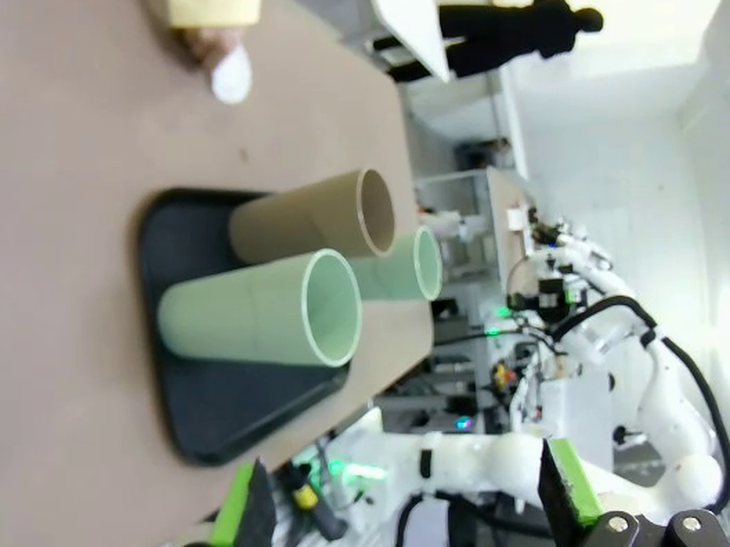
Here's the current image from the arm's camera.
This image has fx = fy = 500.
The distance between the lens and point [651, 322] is 0.892m.
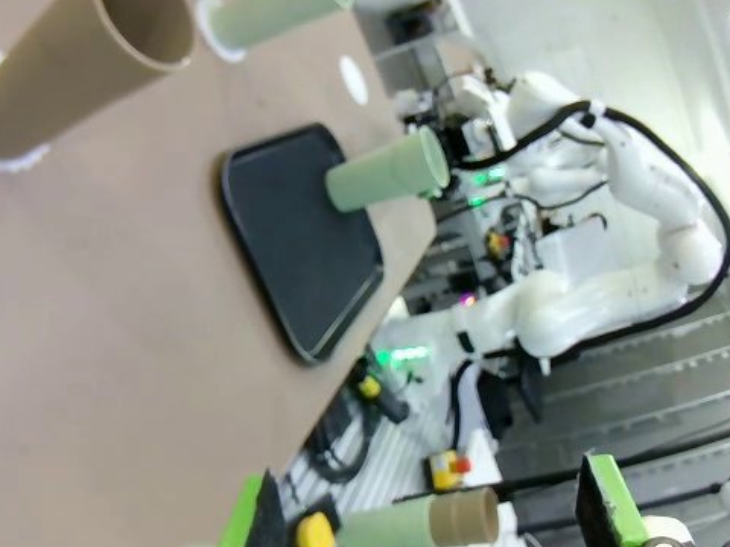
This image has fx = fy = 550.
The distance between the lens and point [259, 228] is 0.609m.
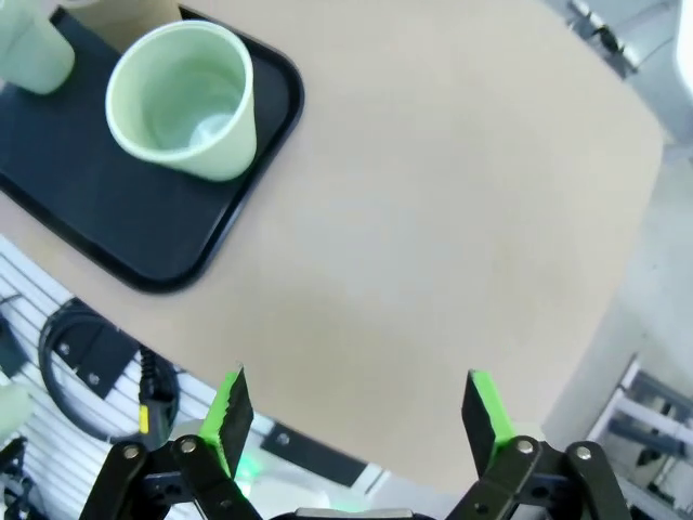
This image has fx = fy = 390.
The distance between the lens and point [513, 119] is 0.380m.
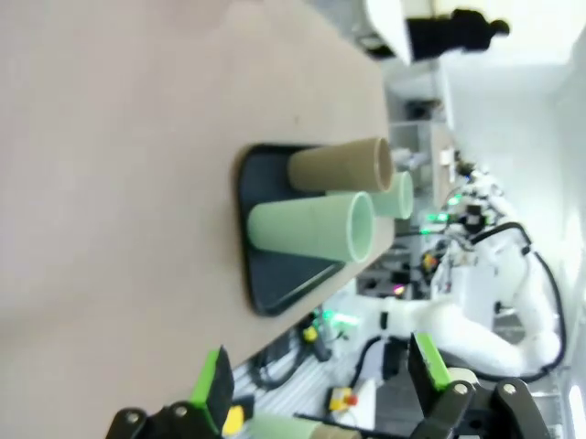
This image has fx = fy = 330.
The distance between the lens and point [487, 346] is 0.779m.
